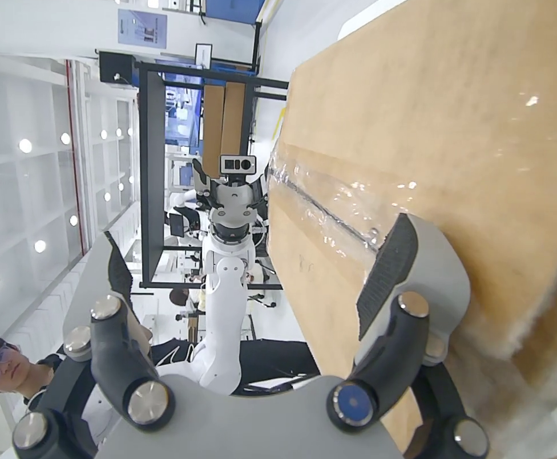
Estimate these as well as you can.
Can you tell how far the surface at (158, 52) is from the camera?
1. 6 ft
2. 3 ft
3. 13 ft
3
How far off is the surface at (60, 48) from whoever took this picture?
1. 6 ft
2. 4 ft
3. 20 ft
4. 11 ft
4
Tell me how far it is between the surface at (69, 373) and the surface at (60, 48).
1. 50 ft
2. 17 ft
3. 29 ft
2
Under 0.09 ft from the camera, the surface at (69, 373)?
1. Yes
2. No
2
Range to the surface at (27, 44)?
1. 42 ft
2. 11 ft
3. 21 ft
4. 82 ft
2
